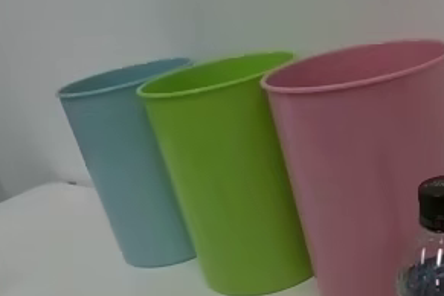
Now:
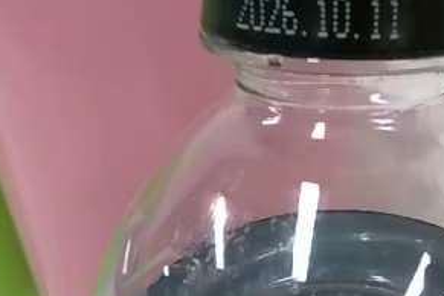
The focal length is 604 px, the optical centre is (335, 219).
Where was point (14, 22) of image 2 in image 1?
[305, 143]
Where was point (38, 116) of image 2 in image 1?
[312, 177]
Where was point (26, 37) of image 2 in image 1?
[309, 148]
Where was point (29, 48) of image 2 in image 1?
[310, 152]
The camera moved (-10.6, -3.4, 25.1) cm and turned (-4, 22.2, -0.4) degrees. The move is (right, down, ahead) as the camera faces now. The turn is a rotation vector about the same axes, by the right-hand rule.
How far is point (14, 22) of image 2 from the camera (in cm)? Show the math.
Match in image 1: (305, 143)
Lens distortion: too large to triangulate
Depth ~ 17.5 cm
